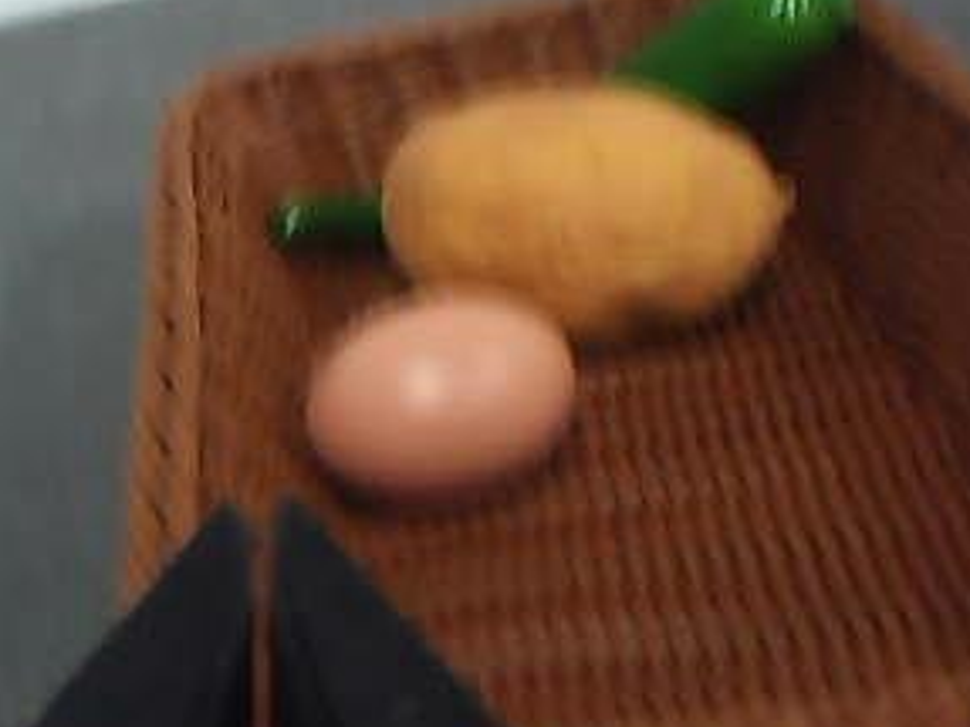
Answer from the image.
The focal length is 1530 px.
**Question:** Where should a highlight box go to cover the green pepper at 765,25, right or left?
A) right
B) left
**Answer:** A) right

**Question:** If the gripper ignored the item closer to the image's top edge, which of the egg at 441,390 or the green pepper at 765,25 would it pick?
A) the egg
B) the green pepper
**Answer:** A) the egg

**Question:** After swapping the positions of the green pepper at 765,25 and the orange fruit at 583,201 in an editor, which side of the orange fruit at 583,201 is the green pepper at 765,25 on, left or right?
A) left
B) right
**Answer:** A) left

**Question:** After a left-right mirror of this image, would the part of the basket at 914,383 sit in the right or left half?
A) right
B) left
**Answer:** B) left

